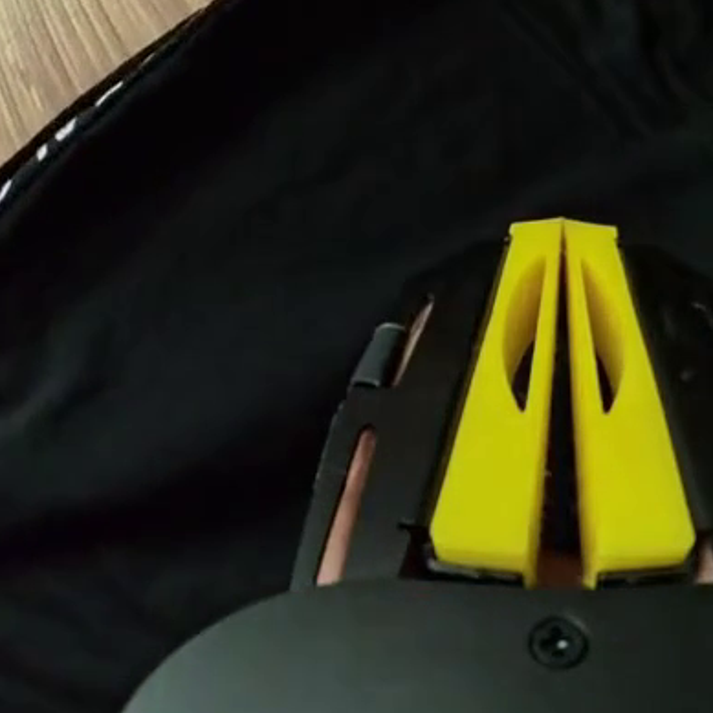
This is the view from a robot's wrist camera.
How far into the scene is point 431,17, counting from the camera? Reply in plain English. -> In this image, the depth of point 431,17 is roughly 20.2 cm.
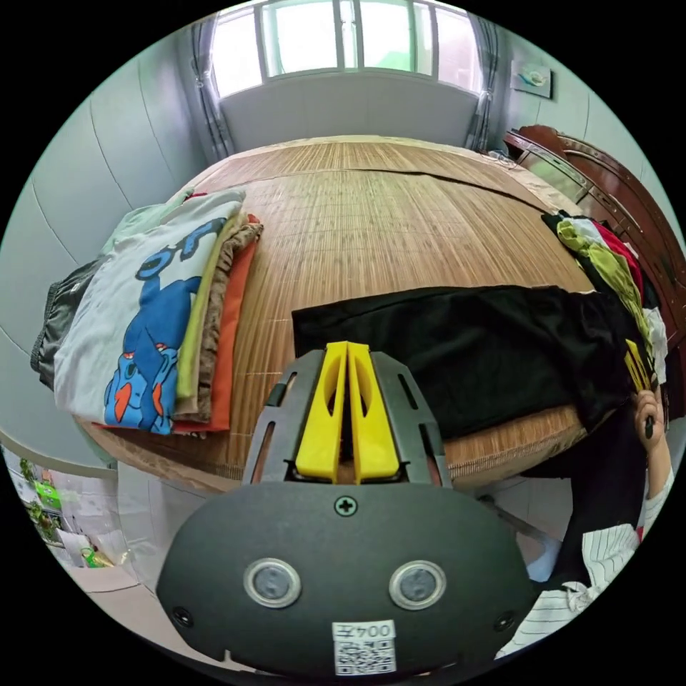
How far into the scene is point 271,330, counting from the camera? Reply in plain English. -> In this image, the depth of point 271,330 is roughly 28.7 cm.
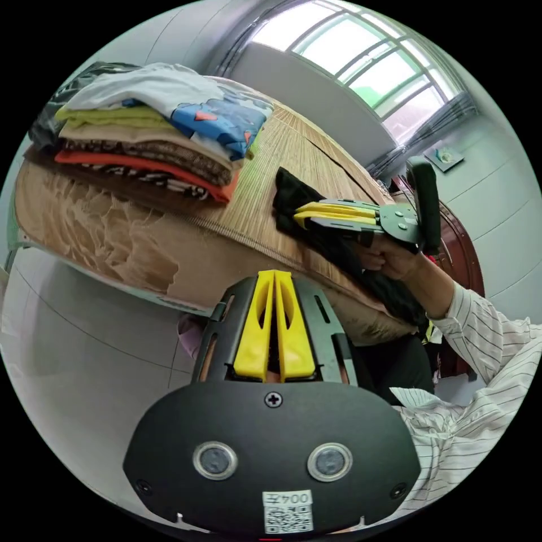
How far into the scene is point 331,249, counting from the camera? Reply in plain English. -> In this image, the depth of point 331,249 is roughly 33.1 cm.
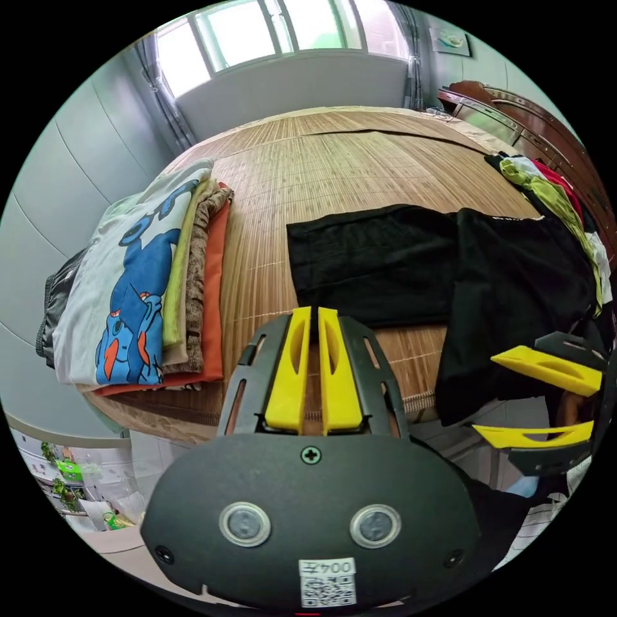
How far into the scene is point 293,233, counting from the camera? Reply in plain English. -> In this image, the depth of point 293,233 is roughly 28.3 cm.
